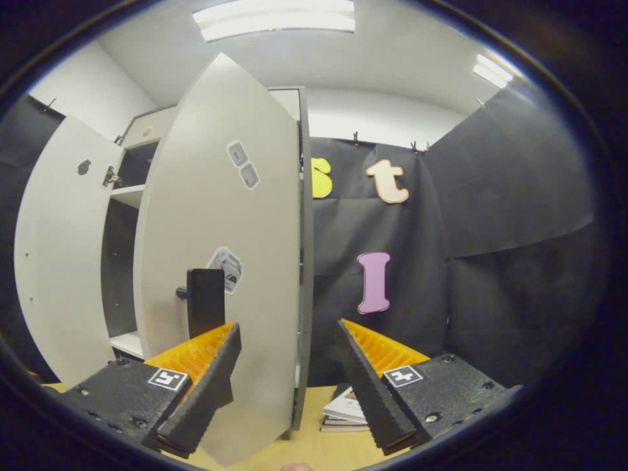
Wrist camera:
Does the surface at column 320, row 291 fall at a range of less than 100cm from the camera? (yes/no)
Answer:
yes
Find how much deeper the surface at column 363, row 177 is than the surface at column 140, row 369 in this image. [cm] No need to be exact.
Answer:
95
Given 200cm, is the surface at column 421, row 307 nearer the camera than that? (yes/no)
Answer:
yes
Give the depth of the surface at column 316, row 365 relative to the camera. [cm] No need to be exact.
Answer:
79
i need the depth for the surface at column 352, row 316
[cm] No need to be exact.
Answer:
83
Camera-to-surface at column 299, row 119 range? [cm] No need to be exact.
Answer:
39
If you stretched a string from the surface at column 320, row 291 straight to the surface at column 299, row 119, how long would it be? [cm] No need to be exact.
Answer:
71
